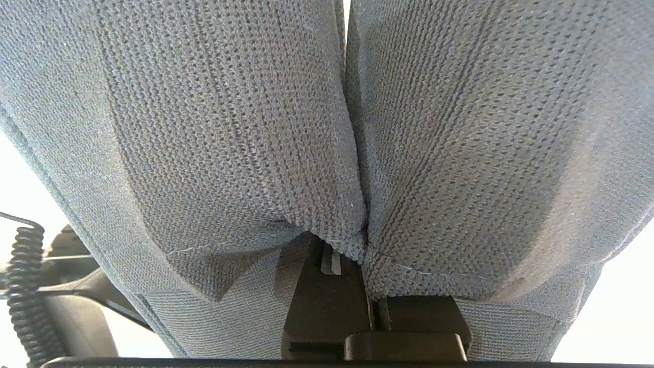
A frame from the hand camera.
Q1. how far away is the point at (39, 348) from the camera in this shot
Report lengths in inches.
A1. 11.0 in from the camera.

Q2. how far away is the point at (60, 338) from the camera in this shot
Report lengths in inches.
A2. 11.6 in from the camera.

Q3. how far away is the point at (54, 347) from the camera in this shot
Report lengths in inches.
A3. 11.4 in from the camera.

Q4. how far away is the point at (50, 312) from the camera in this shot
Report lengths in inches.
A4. 11.4 in from the camera.

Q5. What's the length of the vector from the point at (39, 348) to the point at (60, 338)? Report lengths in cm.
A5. Somewhere around 1.6 cm.

